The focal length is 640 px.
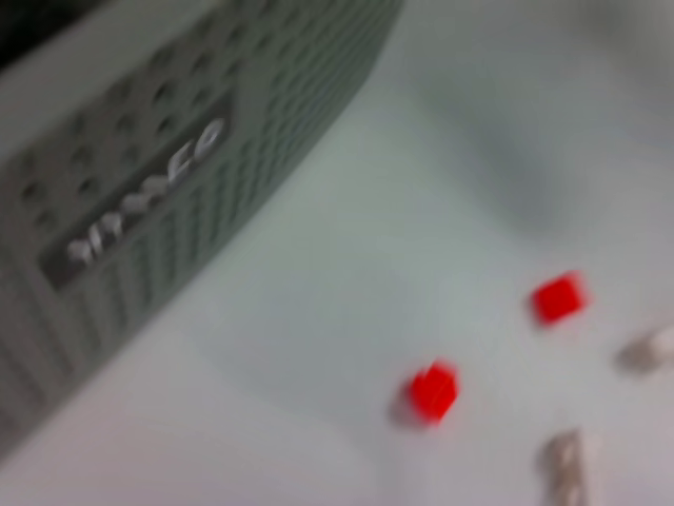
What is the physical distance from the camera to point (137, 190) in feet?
0.472

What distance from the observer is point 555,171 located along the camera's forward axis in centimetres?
31.0

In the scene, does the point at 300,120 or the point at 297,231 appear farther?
the point at 297,231

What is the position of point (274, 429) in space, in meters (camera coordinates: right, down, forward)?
(-0.020, 0.063, 0.236)

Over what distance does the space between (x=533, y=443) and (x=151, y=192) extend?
18.6cm

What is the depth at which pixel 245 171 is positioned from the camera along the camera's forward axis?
19.9cm

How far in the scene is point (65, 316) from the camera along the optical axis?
0.161 metres

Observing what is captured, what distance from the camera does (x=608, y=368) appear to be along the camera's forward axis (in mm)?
278

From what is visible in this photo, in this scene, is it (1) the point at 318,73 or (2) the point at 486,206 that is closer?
(1) the point at 318,73

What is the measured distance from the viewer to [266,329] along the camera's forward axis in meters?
0.249

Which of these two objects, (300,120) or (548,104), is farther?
(548,104)

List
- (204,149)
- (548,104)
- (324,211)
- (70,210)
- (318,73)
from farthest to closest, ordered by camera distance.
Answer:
(548,104), (324,211), (318,73), (204,149), (70,210)

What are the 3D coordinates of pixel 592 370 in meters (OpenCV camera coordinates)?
(0.112, 0.048, 0.276)

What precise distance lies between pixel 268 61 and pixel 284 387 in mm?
129

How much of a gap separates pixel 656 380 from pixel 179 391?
202mm

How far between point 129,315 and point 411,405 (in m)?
0.115

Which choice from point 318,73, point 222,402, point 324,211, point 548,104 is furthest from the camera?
point 548,104

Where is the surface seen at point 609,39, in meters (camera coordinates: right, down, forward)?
(0.151, -0.118, 0.350)

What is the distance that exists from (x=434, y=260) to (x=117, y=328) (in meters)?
0.137

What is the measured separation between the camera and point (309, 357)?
24.9 centimetres

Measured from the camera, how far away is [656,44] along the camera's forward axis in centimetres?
35.8

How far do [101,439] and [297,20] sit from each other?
0.153 metres

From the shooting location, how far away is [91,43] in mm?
102
